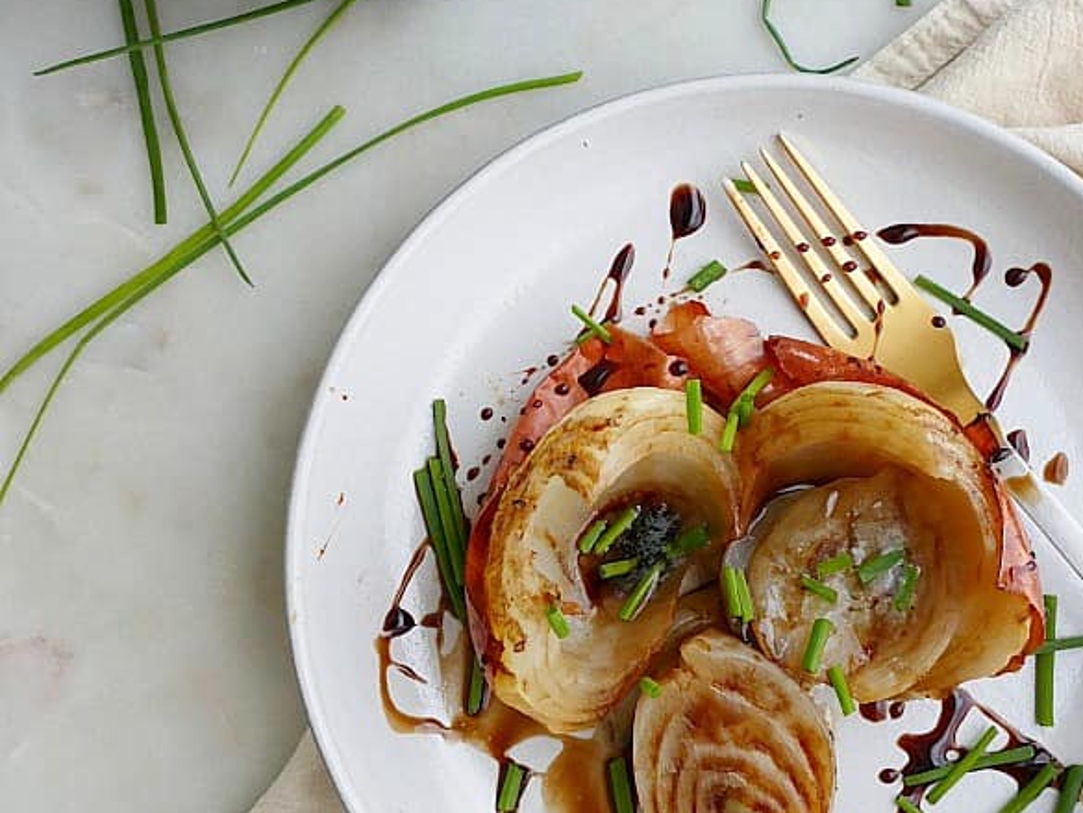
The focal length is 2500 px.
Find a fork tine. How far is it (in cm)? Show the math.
Location: (850, 225)
Opposite edges: (778, 134), (909, 300)
Apparent size = sqrt((909 - 778)^2 + (300 - 134)^2) = 211 px
Actual size: about 4.8 cm
Depth = focal length * actual size / apparent size = 2500 * 4.8 / 211 = 56.9 cm
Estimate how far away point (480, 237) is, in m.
0.562
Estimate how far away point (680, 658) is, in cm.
53.1
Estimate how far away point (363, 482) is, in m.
0.554
